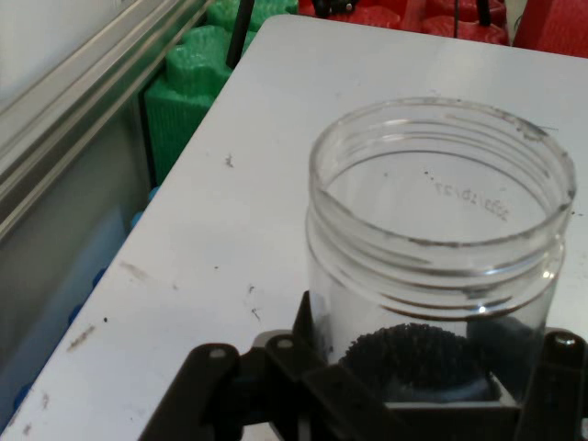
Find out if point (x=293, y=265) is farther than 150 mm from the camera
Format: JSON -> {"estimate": true}
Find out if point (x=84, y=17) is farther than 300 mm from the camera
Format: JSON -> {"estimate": true}
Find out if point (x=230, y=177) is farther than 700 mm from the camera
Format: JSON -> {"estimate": false}
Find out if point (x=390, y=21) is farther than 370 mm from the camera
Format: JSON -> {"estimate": true}
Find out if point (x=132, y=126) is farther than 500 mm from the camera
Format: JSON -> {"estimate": true}
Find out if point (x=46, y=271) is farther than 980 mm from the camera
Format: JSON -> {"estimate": false}
